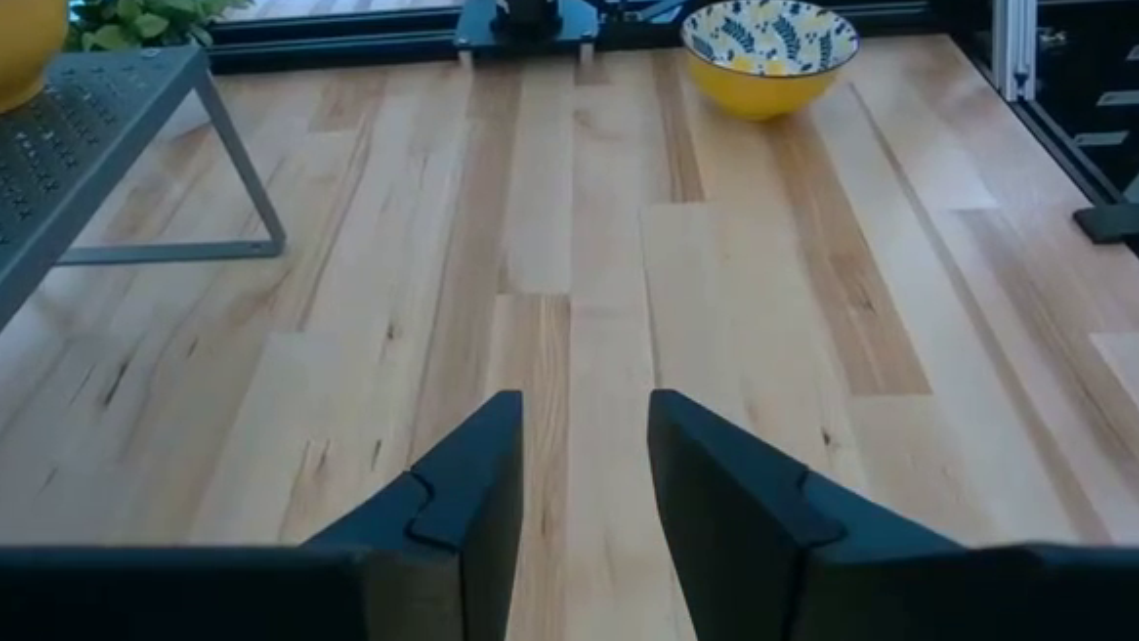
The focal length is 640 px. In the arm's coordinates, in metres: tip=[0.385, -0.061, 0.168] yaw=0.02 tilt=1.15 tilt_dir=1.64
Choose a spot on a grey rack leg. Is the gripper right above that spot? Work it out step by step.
Grey rack leg: pixel (221, 249)
Where the gripper would land: below the image
Offset right in the image ≈ -0.237 m
Offset up in the image ≈ 0.268 m
Image right, in the arm's axes = (cos(yaw), sin(yaw)) = (cos(0.02), sin(0.02)) = (1.000, 0.020)
Image up, in the arm's axes = (-sin(yaw), cos(yaw)) = (-0.020, 1.000)
Move = offset right * image right + offset up * image up = -0.237 * (1.000, 0.020) + 0.268 * (-0.020, 1.000) = (-0.242, 0.263) m
Goal = tip + move = (0.385, -0.061) + (-0.242, 0.263) = (0.143, 0.202) m
Distance to move = sqrt((-0.242)^2 + 0.263^2) = 0.357 m
Lined up (within 0.02 m)? 0.357 >= 0.02, so no
